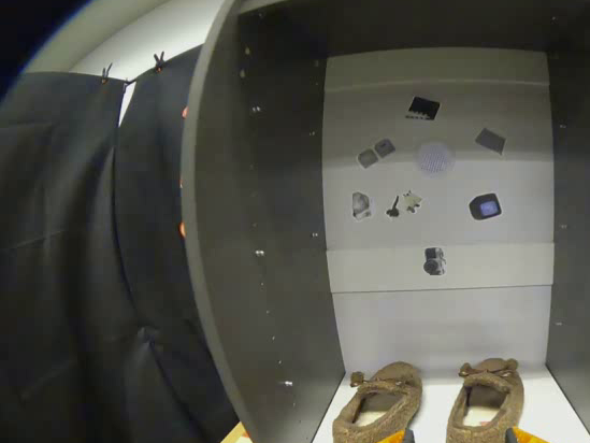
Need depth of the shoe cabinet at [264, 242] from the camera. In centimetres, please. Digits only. 36.3
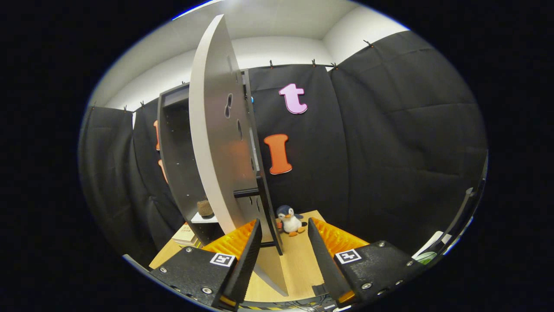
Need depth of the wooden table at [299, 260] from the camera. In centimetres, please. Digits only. 49.5
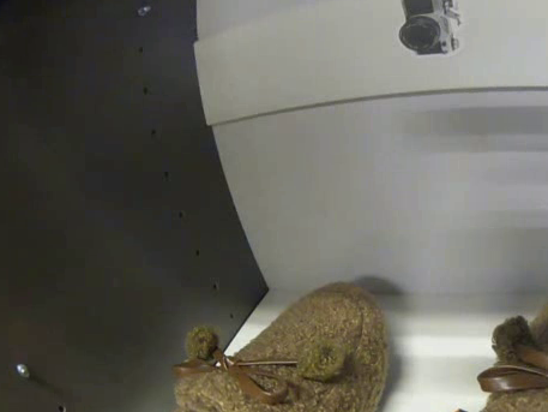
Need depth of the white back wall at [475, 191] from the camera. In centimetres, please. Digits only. 20.0
